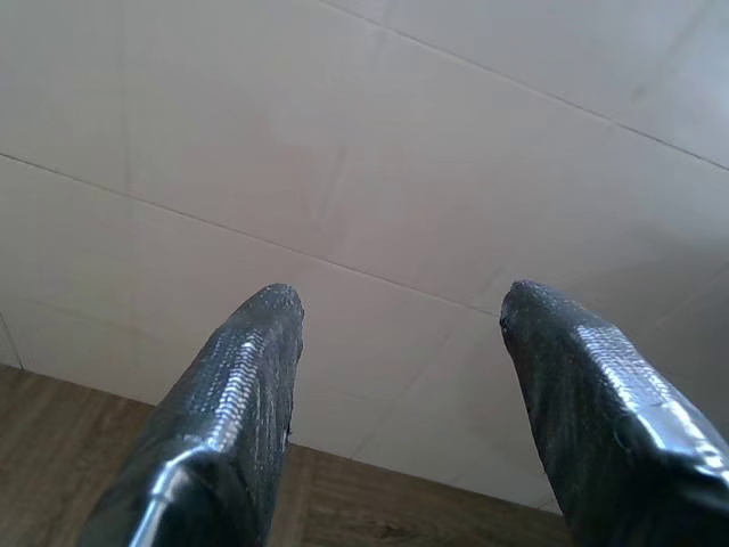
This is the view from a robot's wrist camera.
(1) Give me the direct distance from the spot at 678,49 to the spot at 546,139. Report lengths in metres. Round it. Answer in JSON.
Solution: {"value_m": 0.11}
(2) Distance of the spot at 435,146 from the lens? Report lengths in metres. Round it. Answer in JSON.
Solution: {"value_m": 0.42}
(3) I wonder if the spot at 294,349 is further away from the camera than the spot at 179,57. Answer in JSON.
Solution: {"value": false}
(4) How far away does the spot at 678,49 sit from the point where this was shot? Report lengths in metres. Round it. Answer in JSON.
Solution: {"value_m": 0.34}
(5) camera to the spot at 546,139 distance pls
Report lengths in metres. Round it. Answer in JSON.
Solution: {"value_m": 0.40}
